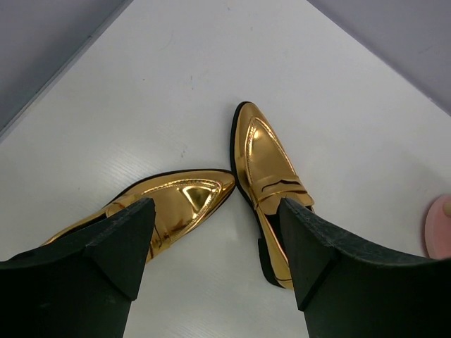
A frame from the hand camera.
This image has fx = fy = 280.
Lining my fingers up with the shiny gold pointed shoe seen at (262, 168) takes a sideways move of 5.7 cm right.
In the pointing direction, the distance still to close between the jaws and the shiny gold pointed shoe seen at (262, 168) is 17.3 cm.
